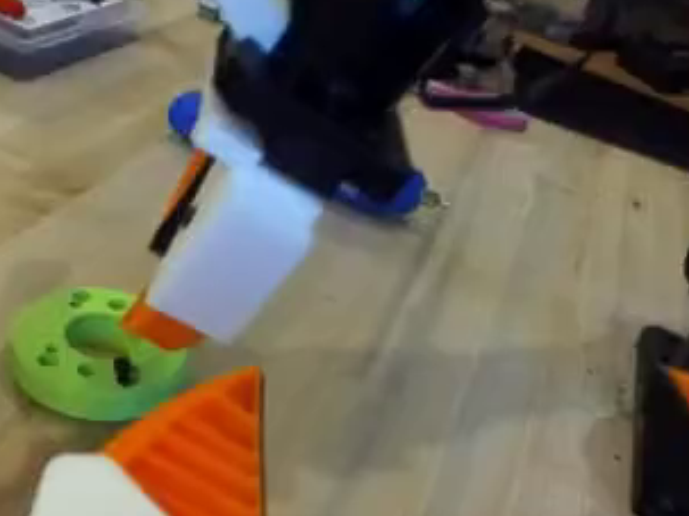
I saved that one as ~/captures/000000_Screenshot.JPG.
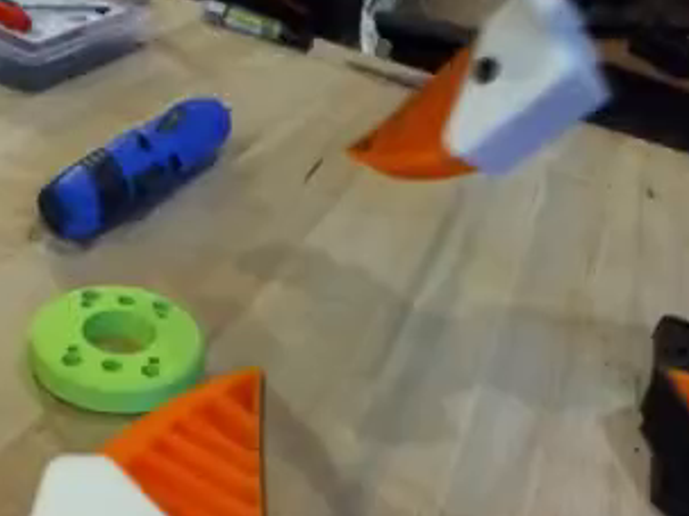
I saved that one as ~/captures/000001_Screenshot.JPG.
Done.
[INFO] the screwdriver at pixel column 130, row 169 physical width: 4.9 centimeters
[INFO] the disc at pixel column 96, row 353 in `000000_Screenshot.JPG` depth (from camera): 42.9 centimeters
